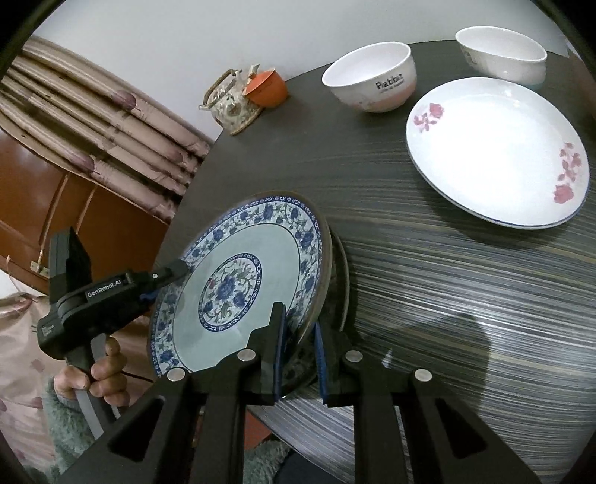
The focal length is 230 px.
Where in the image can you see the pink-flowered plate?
[495, 153]

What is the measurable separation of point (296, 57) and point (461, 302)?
544mm

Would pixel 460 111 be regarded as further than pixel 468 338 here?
Yes

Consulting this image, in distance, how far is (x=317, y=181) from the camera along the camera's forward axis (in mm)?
238

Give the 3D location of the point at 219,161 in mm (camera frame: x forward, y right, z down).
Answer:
(456, -177, -205)

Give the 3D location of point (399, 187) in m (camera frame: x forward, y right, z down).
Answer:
(0.175, 0.084, -0.056)

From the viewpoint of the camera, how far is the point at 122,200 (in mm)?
688

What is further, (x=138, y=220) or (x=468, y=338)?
(x=138, y=220)

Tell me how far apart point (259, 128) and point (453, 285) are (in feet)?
1.389

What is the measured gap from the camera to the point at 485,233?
12.0 centimetres

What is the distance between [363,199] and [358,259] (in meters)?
0.056

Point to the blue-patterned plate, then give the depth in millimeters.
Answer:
(238, 287), 186 millimeters

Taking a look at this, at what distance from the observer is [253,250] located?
197 millimetres

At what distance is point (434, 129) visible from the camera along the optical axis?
0.157m

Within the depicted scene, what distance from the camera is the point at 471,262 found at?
0.121 m

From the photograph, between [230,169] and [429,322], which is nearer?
[429,322]

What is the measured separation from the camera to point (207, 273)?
21.5cm

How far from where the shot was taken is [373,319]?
150 mm

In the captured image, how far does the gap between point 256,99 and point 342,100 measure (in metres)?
0.248
